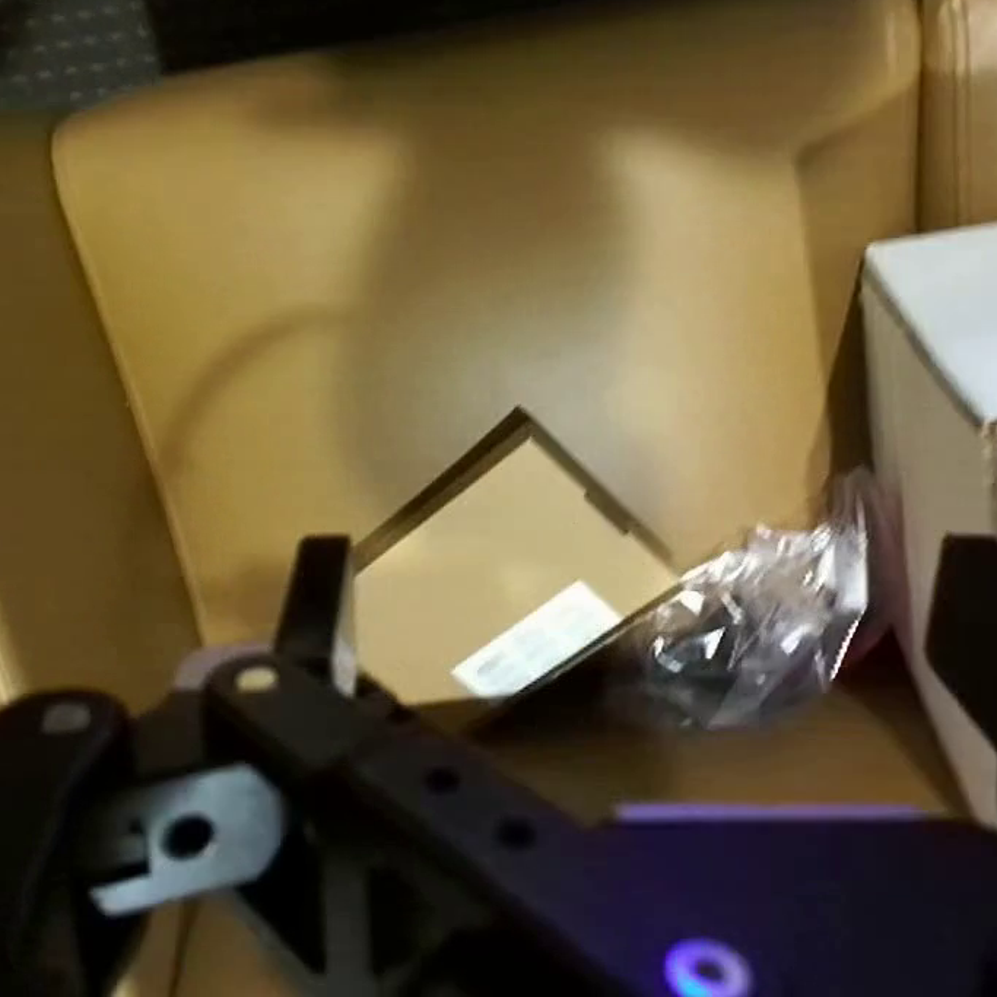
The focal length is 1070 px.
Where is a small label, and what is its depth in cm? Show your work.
Position in the image: (570, 619)
Edge pixels: (471, 691), (601, 599)
Apparent size = √((601 - 471)² + (691 - 599)²) = 159 px
Real size ≈ 12.4 cm
Depth = focal length × real size / apparent size = 1070 × 12.4 / 159 = 83.4 cm
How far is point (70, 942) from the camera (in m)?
0.08
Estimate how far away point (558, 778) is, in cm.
79.6
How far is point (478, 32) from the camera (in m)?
0.71
